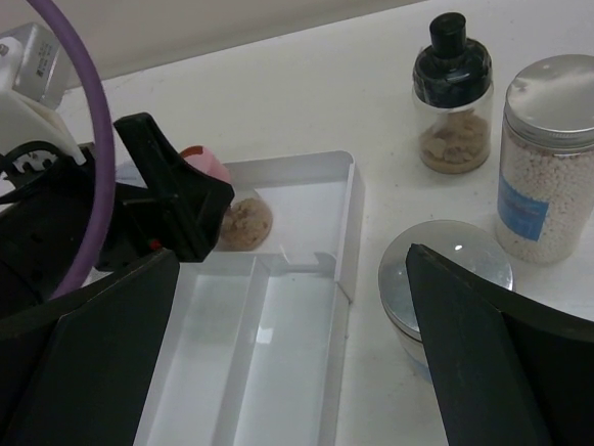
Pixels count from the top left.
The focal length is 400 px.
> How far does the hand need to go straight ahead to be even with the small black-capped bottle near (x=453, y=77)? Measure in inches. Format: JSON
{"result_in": 7.2}
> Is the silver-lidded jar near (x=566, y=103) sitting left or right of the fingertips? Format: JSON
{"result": "right"}
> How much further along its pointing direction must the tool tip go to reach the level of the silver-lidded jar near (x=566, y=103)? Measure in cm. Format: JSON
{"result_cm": 8.8}
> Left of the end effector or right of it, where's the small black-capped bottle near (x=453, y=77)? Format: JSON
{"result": "right"}
